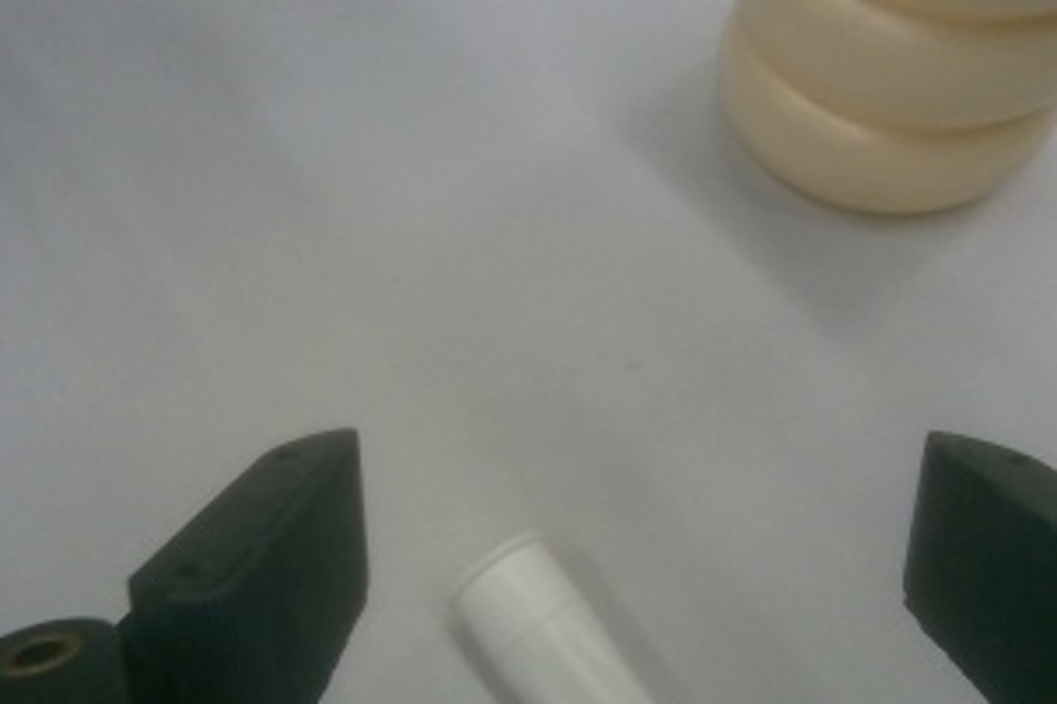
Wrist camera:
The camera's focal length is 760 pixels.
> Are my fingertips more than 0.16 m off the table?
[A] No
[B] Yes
[A]
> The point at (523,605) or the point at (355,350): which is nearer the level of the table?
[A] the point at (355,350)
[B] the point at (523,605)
[A]
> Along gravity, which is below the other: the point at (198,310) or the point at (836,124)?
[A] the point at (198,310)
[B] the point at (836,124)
[A]
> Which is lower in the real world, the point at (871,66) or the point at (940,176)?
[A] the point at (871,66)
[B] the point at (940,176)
[B]
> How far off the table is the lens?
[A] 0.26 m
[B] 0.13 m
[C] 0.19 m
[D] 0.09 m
[C]
